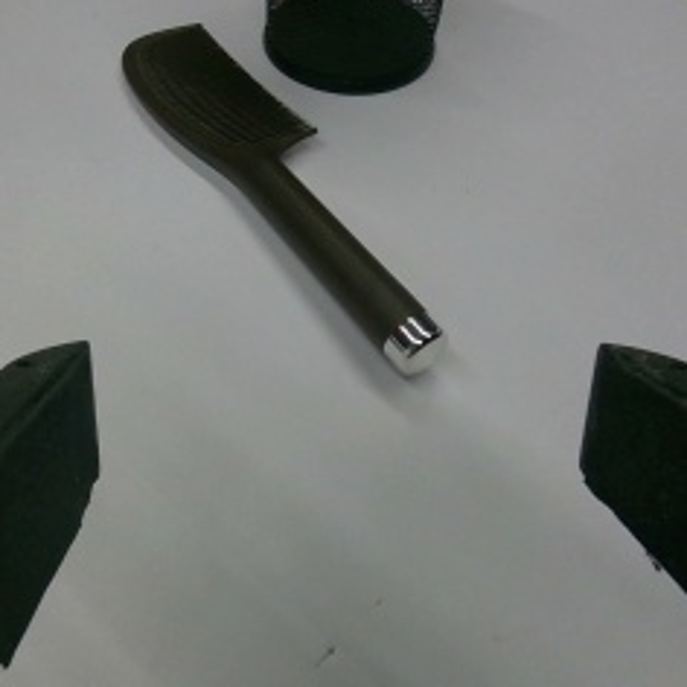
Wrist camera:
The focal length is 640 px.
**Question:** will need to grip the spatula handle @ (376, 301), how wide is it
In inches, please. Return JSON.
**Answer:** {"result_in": 0.7}

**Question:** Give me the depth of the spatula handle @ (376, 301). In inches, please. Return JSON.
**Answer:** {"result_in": 7.8}

